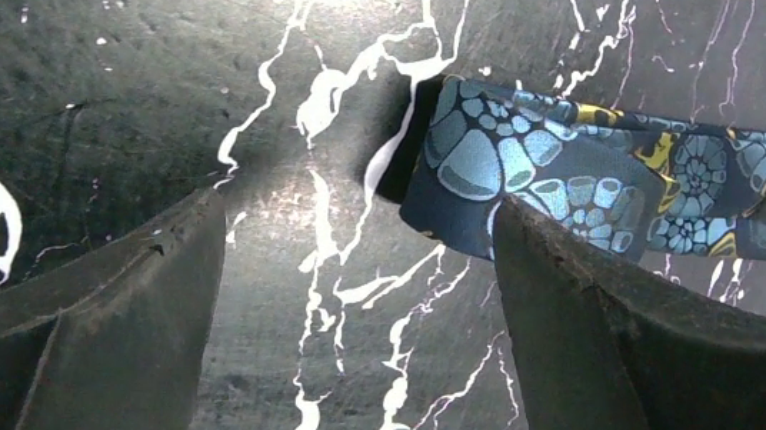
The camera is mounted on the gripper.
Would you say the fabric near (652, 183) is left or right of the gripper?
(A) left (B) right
(B)
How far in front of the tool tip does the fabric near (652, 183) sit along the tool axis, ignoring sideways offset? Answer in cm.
2.4 centimeters
